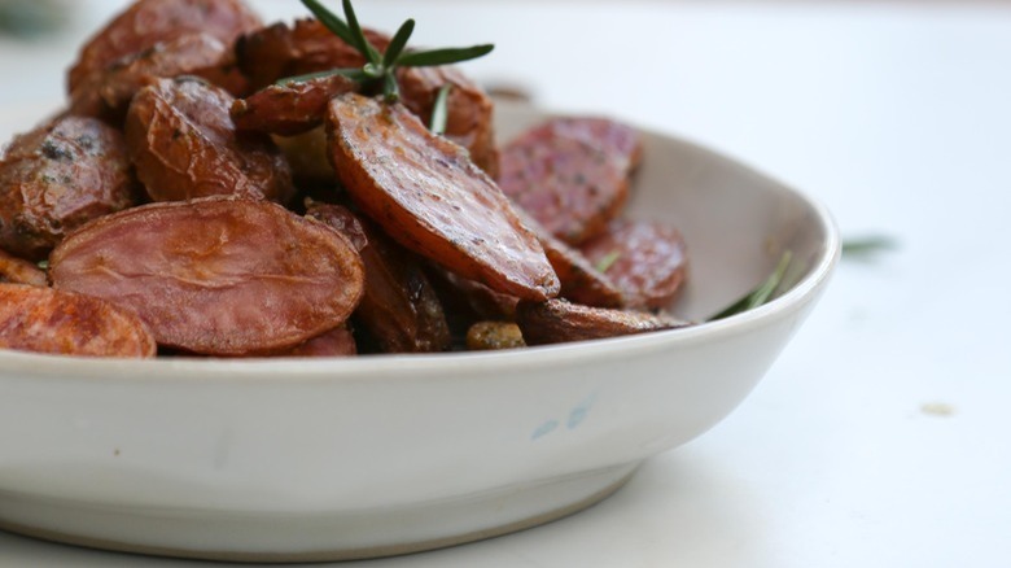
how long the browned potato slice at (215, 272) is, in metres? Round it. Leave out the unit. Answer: 0.05
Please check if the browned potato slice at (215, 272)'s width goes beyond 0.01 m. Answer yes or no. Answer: Yes.
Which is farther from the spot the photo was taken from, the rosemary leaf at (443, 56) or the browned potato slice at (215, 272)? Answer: rosemary leaf
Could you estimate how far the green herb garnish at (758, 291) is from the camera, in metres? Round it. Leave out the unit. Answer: 0.38
